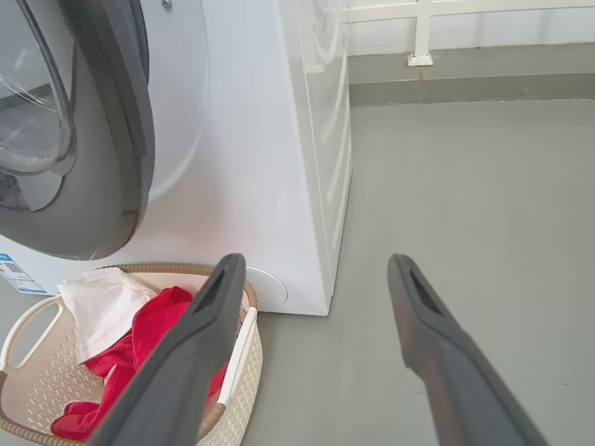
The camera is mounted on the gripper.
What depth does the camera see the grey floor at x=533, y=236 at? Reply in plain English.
The camera sees the grey floor at x=533, y=236 at a depth of 0.656 metres.
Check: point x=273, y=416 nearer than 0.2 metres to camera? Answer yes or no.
No
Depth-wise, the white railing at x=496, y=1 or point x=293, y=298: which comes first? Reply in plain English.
Of point x=293, y=298 and the white railing at x=496, y=1, the one nearer the lens is point x=293, y=298.
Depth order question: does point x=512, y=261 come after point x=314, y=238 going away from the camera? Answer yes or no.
Yes
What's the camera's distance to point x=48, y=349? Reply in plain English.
In this image, the depth of point x=48, y=349 is roughly 0.487 metres.
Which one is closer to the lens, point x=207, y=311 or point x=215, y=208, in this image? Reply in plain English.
Looking at point x=207, y=311 and point x=215, y=208, the camera sits closer to point x=207, y=311.
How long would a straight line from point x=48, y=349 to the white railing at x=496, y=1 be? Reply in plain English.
The distance of point x=48, y=349 from the white railing at x=496, y=1 is about 1.354 metres.
